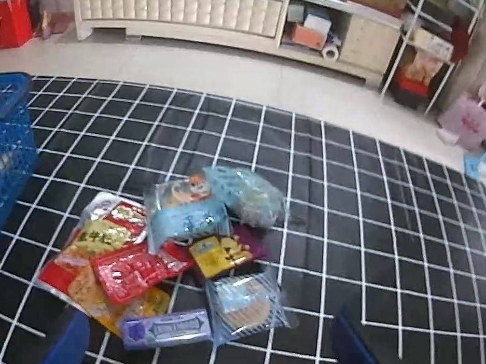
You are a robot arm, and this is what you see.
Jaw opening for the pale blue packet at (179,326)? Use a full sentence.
The estimated width of the pale blue packet at (179,326) is 2.8 cm.
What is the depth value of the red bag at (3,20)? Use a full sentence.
Measured from the camera, the red bag at (3,20) is 134.3 cm away.
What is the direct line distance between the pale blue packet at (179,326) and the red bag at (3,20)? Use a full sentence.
The real-world distance between the pale blue packet at (179,326) and the red bag at (3,20) is approximately 211.1 cm.
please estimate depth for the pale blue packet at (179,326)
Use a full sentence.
In camera coordinates, the pale blue packet at (179,326) has a depth of 27.1 cm.
